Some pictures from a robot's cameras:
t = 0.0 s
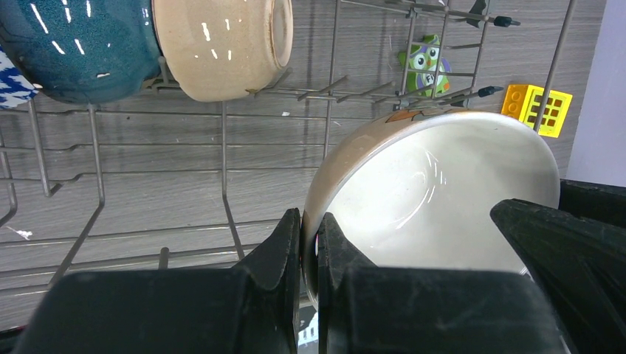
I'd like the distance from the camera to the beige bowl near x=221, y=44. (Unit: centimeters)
approximately 20.5 cm
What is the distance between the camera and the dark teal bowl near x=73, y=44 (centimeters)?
approximately 17.3 cm
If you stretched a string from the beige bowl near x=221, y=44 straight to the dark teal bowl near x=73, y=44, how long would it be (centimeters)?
approximately 8.0 cm
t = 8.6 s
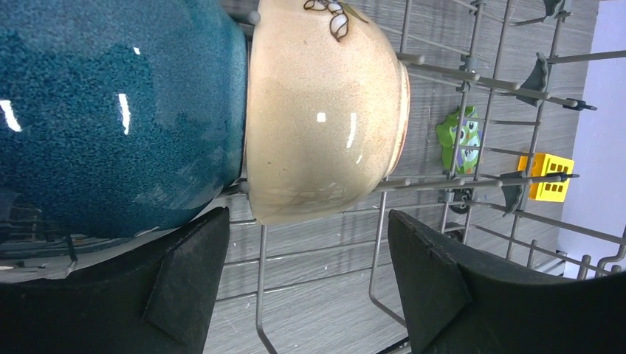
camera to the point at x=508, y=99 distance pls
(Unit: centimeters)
approximately 40.8 cm
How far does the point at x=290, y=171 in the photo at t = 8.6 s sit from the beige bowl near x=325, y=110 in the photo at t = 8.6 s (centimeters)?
approximately 2.6 cm
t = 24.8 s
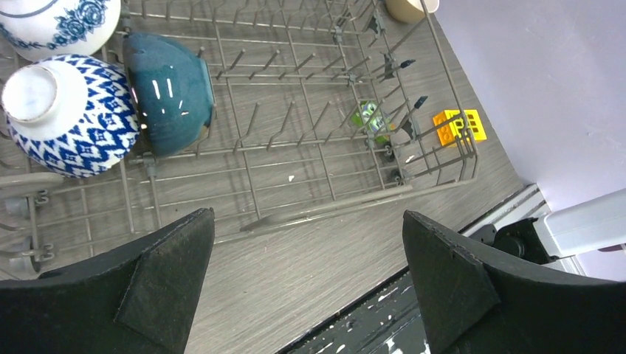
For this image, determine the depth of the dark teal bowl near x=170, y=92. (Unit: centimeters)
approximately 27.5 cm
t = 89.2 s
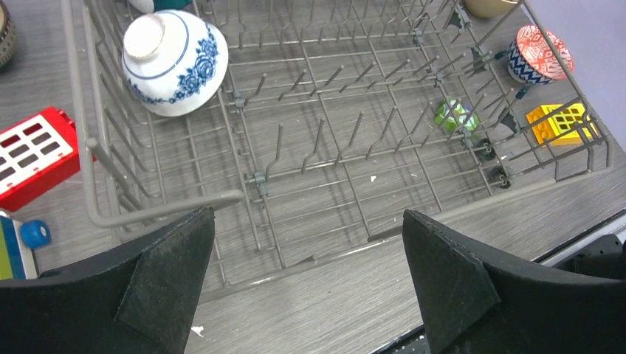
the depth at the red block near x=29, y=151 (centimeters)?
approximately 31.9 cm
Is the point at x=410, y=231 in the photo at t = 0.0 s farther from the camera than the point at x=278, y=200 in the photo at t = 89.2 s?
no
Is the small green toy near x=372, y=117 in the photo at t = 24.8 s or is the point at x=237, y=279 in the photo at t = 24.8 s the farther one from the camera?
the small green toy near x=372, y=117 in the photo at t = 24.8 s
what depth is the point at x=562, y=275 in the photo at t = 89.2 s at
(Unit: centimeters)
approximately 7.2 cm
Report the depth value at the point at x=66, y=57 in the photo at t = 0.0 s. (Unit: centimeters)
approximately 17.5 cm
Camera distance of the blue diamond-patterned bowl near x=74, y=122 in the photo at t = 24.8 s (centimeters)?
approximately 25.5 cm
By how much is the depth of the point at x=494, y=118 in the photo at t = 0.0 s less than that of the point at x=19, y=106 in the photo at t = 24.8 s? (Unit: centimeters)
12.7 cm
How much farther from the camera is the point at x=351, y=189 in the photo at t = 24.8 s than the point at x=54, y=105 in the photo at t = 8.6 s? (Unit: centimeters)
42.1 cm
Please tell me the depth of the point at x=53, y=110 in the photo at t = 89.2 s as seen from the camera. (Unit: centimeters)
approximately 33.9 cm
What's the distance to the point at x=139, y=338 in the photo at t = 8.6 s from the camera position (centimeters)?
approximately 7.3 cm
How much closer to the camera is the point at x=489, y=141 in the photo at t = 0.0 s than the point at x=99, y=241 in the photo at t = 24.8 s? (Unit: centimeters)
18.2 cm
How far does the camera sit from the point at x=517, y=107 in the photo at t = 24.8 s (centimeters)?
approximately 68.4 cm
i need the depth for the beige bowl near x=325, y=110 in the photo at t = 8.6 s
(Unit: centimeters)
approximately 11.8 cm
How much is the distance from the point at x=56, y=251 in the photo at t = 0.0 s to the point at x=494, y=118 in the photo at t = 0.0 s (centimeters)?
approximately 39.4 cm
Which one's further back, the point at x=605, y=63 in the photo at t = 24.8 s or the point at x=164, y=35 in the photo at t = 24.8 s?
the point at x=605, y=63 in the photo at t = 24.8 s
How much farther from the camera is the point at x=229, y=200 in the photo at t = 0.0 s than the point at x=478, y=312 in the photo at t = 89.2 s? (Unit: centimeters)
28.4 cm
